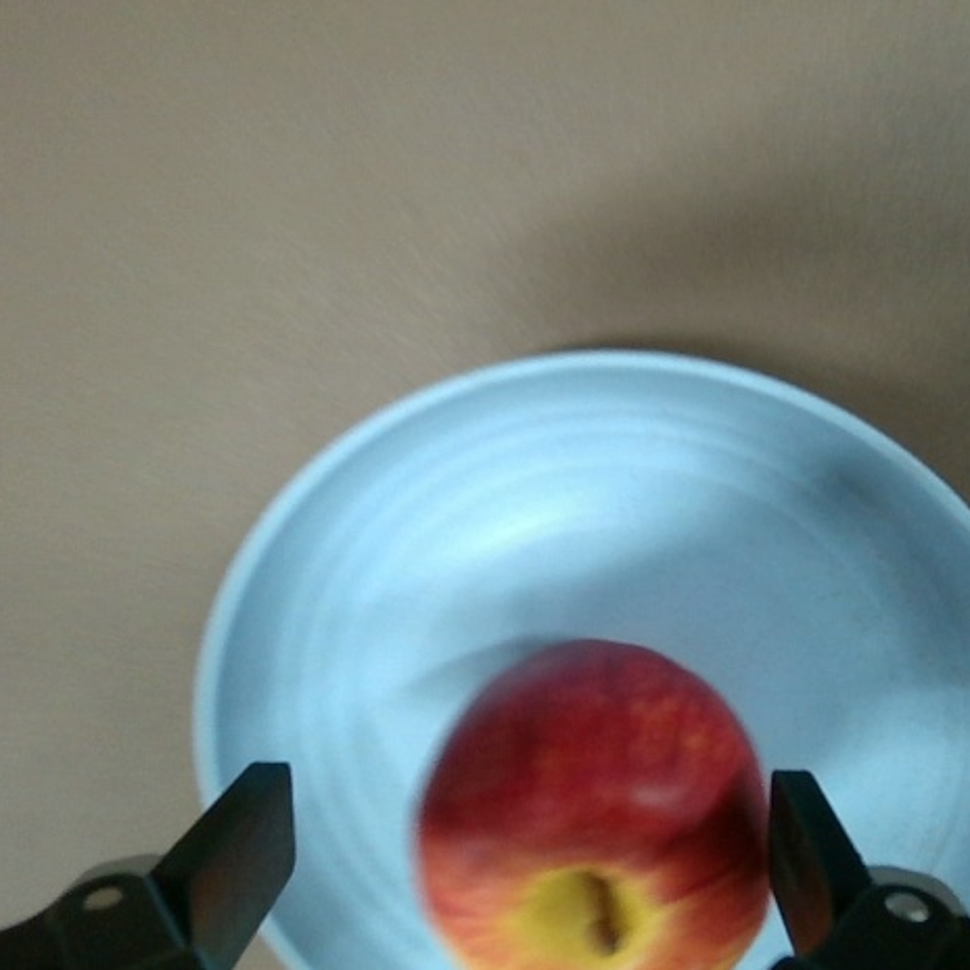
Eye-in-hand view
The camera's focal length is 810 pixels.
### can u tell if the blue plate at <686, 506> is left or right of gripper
Right, that's it.

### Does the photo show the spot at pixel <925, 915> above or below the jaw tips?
In the photo, the spot at pixel <925, 915> is below the jaw tips.

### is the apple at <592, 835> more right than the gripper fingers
Yes

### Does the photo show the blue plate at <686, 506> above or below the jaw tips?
In the photo, the blue plate at <686, 506> is above the jaw tips.

